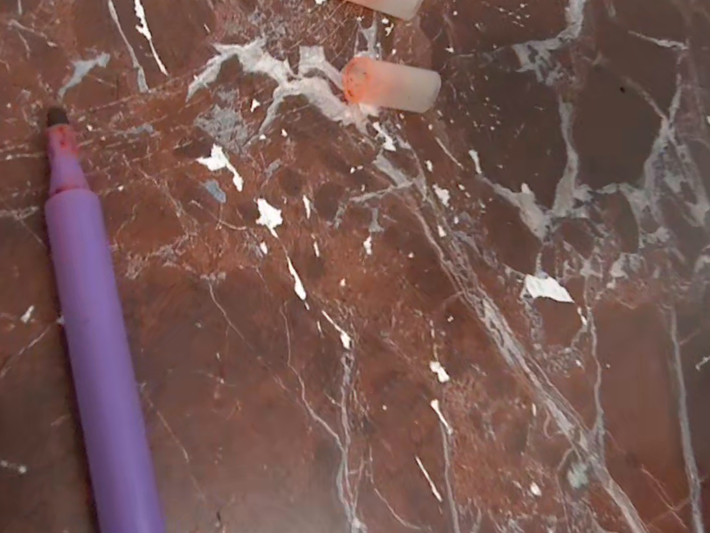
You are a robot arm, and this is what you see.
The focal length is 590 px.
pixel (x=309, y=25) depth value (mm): 232
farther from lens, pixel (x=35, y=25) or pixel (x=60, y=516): pixel (x=35, y=25)
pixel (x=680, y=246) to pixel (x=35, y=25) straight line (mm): 318
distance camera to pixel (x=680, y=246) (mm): 345
